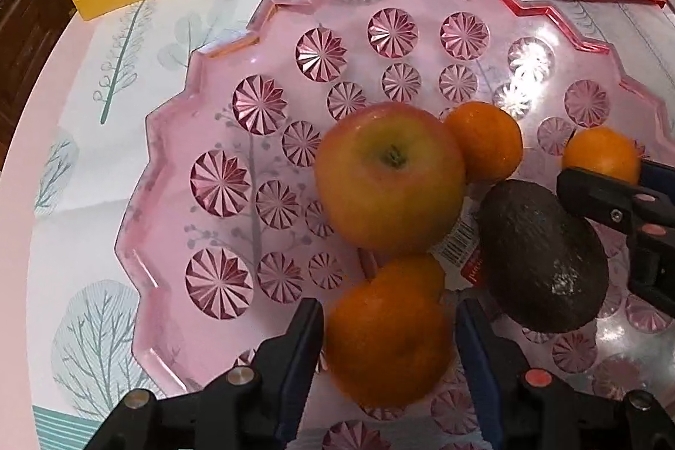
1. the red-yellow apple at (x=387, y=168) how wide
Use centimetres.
Around 6.1 cm.
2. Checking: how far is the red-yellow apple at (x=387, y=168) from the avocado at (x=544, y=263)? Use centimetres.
Around 7.3 cm.
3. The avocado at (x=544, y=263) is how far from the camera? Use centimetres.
Around 13.3 cm.
